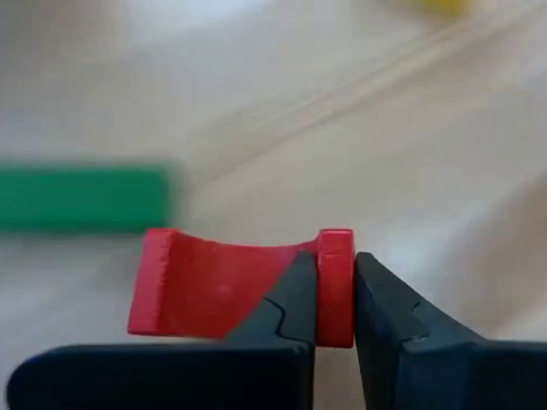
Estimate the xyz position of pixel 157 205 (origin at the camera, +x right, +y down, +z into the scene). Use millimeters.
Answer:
(-41, 0, 134)

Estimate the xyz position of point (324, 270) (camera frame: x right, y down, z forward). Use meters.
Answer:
(0.013, 0.017, 0.093)

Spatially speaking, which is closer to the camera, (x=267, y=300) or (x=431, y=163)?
(x=267, y=300)

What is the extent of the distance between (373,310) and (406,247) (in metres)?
0.078

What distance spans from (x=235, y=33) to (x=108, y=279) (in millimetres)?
118

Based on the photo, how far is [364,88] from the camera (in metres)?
0.166

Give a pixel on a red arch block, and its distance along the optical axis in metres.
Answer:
(221, 284), 0.105 metres

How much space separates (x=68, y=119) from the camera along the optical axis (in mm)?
154

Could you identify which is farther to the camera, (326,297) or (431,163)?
(431,163)

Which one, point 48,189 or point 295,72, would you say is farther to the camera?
point 295,72

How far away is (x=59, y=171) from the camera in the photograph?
0.136 meters

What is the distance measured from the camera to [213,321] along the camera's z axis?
102 millimetres

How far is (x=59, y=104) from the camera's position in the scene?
0.155 m

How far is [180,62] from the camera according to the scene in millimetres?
164

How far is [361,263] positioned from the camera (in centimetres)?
9.6

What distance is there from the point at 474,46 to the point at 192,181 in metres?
0.152

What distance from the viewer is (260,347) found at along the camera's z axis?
0.118 feet

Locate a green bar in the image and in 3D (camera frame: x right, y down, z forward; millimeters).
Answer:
(57, 196), at (-75, -3, 134)

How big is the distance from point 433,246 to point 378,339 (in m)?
0.087
